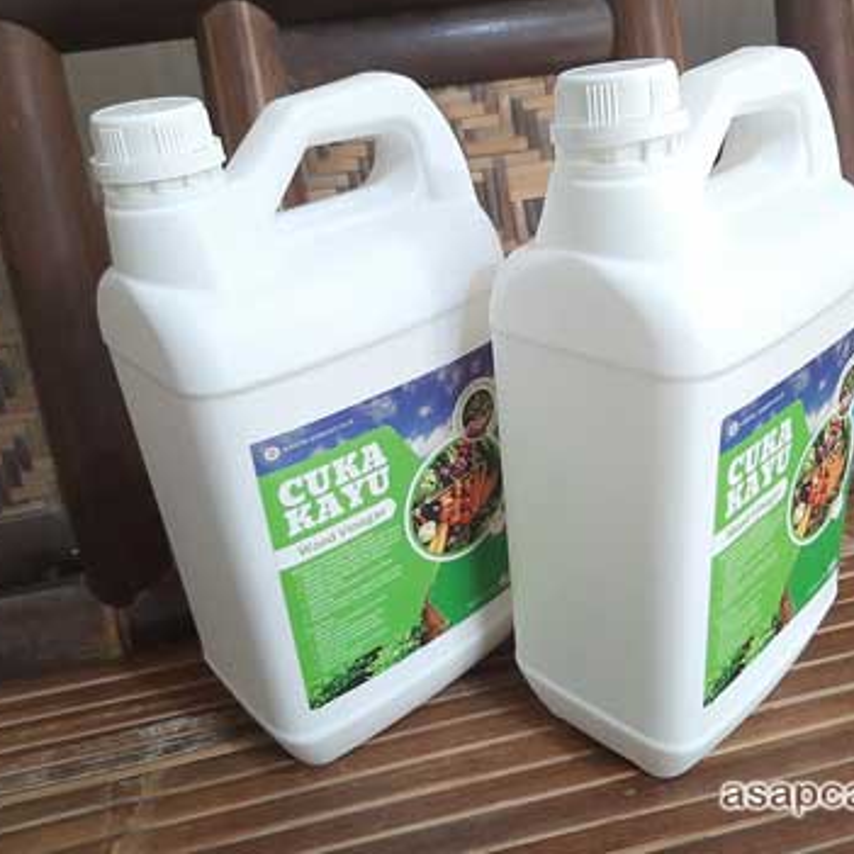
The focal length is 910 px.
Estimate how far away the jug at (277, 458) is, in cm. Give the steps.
Opposite edges: (281, 98), (359, 745)
True size ≈ 33.1 cm
Size in the image = √((359 − 281)² + (745 − 98)²) = 652 px
Depth = focal length × true size / size in the image = 910 × 33.1 / 652 = 46.2 cm
